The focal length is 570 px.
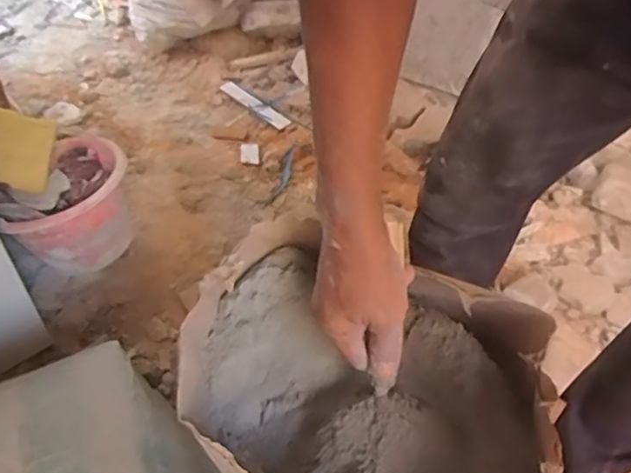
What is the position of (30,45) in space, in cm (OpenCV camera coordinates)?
(-78.3, -52.4, 155.6)

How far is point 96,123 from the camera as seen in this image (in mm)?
1366

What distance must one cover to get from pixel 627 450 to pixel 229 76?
119.7 cm

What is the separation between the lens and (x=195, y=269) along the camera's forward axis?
1028 mm

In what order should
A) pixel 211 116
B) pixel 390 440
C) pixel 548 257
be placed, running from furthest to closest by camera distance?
pixel 211 116
pixel 548 257
pixel 390 440

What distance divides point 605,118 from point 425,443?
1.120 ft

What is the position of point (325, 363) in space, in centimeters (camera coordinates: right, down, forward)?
(1.0, 12.0, 55.1)

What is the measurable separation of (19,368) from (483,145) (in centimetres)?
73.6

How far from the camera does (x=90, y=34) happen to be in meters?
1.607

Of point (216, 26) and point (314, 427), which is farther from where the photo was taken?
point (216, 26)

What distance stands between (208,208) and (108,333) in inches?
13.89

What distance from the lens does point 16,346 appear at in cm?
86.2

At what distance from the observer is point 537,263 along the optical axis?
1.170 meters

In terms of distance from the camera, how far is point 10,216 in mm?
854

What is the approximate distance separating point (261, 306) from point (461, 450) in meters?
0.209

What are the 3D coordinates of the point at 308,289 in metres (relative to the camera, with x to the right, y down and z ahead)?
(-0.007, 0.050, 0.535)

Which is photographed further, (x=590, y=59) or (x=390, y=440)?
(x=590, y=59)

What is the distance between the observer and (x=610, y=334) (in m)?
1.081

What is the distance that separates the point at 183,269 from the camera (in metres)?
1.023

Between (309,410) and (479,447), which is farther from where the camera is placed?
(309,410)

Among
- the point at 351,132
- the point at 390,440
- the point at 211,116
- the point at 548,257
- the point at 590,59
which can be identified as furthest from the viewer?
the point at 211,116

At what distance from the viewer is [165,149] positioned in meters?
1.302

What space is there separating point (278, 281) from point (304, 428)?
0.133m
